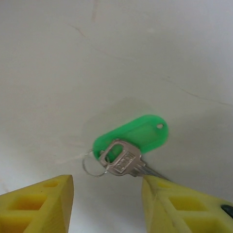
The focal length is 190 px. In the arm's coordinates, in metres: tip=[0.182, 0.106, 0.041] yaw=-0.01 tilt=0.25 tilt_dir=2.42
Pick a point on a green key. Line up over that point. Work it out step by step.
Green key: pixel (133, 138)
Going straight down, the gripper lands at: (116, 157)
Offset right in the image ≈ 0.010 m
Offset up in the image ≈ 0.013 m
Image right, in the arm's axes = (cos(yaw), sin(yaw)) = (cos(-0.01), sin(-0.01)) = (1.000, -0.010)
Image up, in the arm's axes = (-sin(yaw), cos(yaw)) = (0.010, 1.000)
Move = offset right × image right + offset up × image up = 0.010 × (1.000, -0.010) + 0.013 × (0.010, 1.000) = (0.010, 0.013) m
Goal = tip + move = (0.182, 0.106) + (0.010, 0.013) = (0.192, 0.119) m
Distance to move = √(0.010² + 0.013²) = 0.016 m
Lined up to begin with (within 0.02 m)? 0.016 < 0.02, so yes
